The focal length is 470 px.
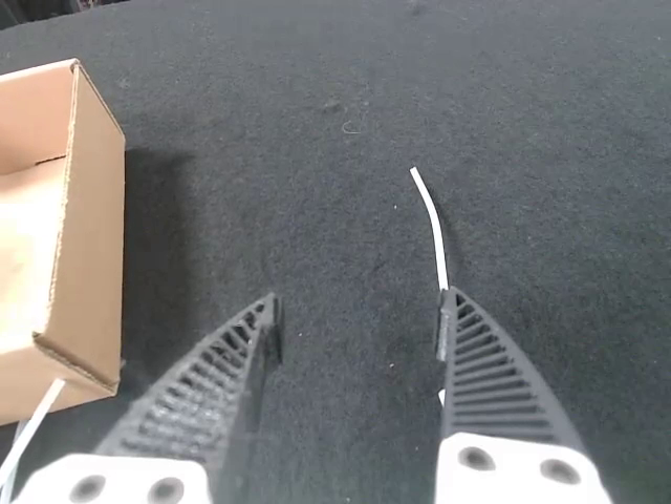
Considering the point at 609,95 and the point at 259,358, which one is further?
the point at 609,95

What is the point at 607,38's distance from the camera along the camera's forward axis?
0.965 feet

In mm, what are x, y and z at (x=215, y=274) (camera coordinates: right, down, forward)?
(-53, 13, 221)

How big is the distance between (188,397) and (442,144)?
201mm

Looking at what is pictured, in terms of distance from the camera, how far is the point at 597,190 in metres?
0.23

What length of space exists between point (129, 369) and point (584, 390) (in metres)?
0.18

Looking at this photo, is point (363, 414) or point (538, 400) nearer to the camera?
point (538, 400)

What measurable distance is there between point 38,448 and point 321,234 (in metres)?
0.14

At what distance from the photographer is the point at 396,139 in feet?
0.85

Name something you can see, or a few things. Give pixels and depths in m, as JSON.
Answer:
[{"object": "thin white tube", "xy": [432, 213], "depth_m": 0.228}]

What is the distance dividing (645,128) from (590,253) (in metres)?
0.09

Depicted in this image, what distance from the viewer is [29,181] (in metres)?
0.27

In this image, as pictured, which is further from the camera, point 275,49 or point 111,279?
point 275,49

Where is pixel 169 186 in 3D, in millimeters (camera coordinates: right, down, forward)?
(-87, -32, 257)

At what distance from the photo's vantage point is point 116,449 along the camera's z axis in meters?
0.08

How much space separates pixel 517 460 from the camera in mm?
77

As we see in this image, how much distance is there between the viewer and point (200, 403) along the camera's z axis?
0.09 meters

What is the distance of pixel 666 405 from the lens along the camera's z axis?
0.558ft
